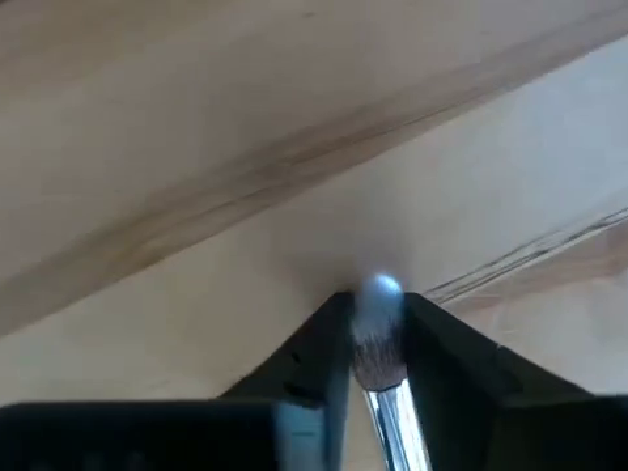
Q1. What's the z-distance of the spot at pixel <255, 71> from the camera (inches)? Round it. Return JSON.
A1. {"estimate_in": 3}

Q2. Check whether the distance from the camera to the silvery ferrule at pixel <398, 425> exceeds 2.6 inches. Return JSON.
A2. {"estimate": true}

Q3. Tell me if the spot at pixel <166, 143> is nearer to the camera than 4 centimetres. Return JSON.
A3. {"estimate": false}

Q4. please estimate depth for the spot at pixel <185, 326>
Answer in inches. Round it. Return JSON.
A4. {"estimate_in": 4}

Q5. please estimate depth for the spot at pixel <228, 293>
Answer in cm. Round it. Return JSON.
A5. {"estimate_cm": 10}

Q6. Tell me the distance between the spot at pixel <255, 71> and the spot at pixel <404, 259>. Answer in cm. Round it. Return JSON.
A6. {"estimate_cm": 5}

